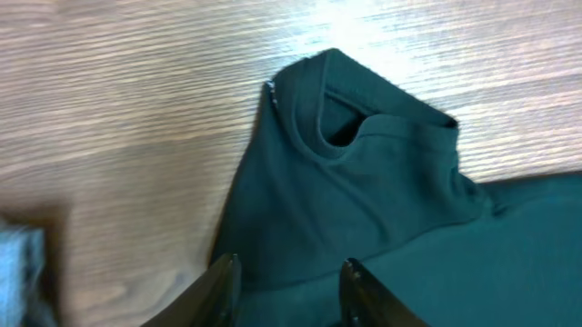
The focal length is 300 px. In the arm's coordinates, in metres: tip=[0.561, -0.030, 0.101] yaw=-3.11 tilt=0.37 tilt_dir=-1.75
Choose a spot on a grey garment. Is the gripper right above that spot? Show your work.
Grey garment: at (25, 312)
Where the gripper would land: (278, 200)
Error right in the image ≈ -0.137 m
Error up in the image ≈ -0.053 m
Image right, in the arm's axes = (cos(yaw), sin(yaw)) = (cos(-3.11), sin(-3.11)) = (-1.000, -0.032)
Image up, in the arm's axes = (-sin(yaw), cos(yaw)) = (0.032, -1.000)
Move = error right × image right + error up × image up = -0.137 × (-1.000, -0.032) + (-0.053) × (0.032, -1.000) = (0.135, 0.057) m
Goal = tip + move = (0.561, -0.030) + (0.135, 0.057) = (0.696, 0.027) m
Distance to move = √(0.135² + 0.057²) = 0.147 m
Lined up (within 0.02 m)? 0.147 ≥ 0.02, so no
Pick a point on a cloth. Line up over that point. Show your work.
Cloth: at (352, 190)
Where the gripper would land: (278, 200)
Error right in the image ≈ 0.049 m
Error up in the image ≈ 0.007 m
Image right, in the arm's axes = (cos(yaw), sin(yaw)) = (cos(-3.11), sin(-3.11)) = (-1.000, -0.032)
Image up, in the arm's axes = (-sin(yaw), cos(yaw)) = (0.032, -1.000)
Move = error right × image right + error up × image up = 0.049 × (-1.000, -0.032) + 0.007 × (0.032, -1.000) = (-0.049, -0.009) m
Goal = tip + move = (0.561, -0.030) + (-0.049, -0.009) = (0.512, -0.039) m
Distance to move = √((-0.049)² + (-0.009)²) = 0.050 m
Lined up before moving (within 0.02 m)? 0.050 ≥ 0.02, so no
